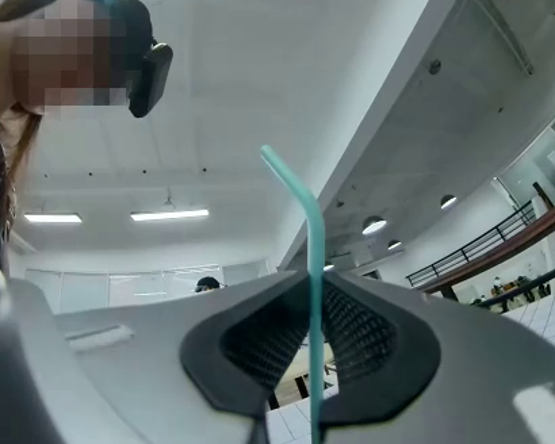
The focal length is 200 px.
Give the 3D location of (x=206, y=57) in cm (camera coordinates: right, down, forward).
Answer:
(-93.1, -185.0, 190.3)

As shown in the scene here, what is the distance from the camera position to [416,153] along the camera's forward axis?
12.822 feet

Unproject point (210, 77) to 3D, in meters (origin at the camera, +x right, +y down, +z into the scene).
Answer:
(-0.918, -1.733, 2.147)

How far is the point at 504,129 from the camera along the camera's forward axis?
286.9cm

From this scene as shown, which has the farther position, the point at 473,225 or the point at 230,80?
the point at 473,225

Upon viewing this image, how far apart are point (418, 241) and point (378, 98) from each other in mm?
6844

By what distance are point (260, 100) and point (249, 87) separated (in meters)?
0.267

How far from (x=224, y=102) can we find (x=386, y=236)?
6322 mm

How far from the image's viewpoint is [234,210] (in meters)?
4.552

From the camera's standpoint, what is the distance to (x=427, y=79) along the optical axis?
2.183 metres

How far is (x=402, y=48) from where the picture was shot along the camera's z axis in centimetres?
75.7

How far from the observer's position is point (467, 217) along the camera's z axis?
4505 millimetres

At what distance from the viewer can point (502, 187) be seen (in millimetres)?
3418

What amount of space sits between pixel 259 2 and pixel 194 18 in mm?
722

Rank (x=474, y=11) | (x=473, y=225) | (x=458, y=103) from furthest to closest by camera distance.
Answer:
(x=473, y=225) > (x=458, y=103) > (x=474, y=11)

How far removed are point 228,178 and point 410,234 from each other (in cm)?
607.1

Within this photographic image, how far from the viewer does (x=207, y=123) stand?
276.0 cm

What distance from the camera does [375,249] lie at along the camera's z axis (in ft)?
21.612

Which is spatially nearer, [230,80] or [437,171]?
[230,80]

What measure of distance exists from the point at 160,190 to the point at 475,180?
7944 millimetres

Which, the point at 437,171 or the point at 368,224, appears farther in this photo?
the point at 437,171

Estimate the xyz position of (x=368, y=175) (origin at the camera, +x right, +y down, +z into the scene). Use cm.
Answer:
(208.3, -102.3, 427.6)

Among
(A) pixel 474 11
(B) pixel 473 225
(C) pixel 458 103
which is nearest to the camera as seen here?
(A) pixel 474 11
